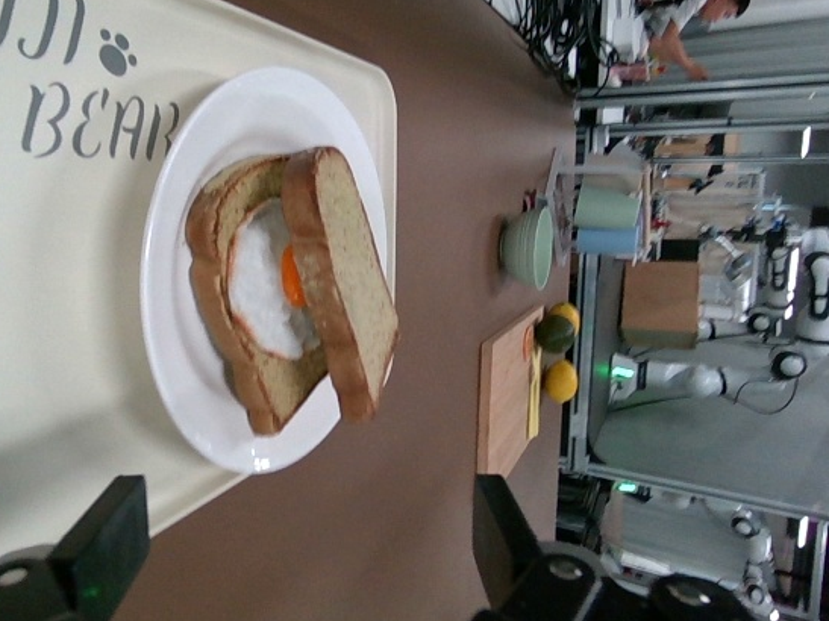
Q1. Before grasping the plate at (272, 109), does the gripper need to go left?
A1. yes

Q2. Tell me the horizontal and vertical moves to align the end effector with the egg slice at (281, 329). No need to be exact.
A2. Translate 3 centimetres left and 2 centimetres up.

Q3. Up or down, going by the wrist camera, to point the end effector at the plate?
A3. Up, in its own frame.

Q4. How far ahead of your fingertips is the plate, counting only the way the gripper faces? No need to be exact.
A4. 20 centimetres from the fingertips.

